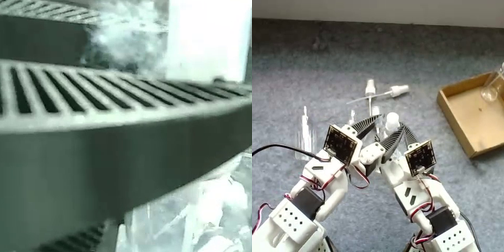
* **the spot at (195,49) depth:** 66 mm
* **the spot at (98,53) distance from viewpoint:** 90 mm
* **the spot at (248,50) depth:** 430 mm
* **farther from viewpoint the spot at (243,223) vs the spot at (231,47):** The spot at (243,223)
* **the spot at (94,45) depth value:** 89 mm
